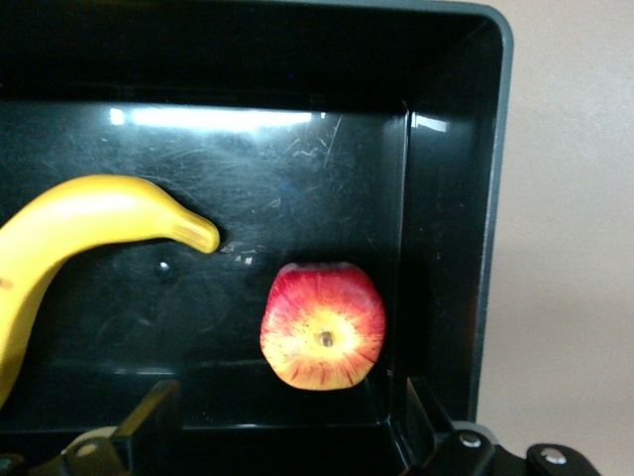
> Find the apple and give the pixel.
(322, 326)
